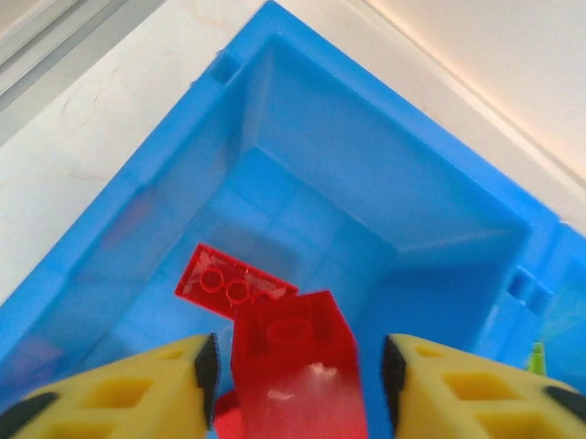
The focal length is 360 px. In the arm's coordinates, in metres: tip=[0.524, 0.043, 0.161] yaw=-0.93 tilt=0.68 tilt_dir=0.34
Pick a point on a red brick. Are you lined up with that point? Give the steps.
Red brick: at (293, 357)
Spot straight below the gripper: (299, 352)
Offset right in the image ≈ -0.002 m
Offset up in the image ≈ -0.001 m
Image right, in the arm's axes = (cos(yaw), sin(yaw)) = (cos(-0.93), sin(-0.93)) = (0.598, -0.802)
Image up, in the arm's axes = (-sin(yaw), cos(yaw)) = (0.802, 0.598)
Move = offset right × image right + offset up × image up = -0.002 × (0.598, -0.802) + (-0.001) × (0.802, 0.598) = (-0.002, 0.001) m
Target = tip + move = (0.524, 0.043) + (-0.002, 0.001) = (0.522, 0.044) m
Length of the move = √((-0.002)² + 0.001²) = 0.002 m
Lined up (within 0.02 m)? 0.002 < 0.02, so yes
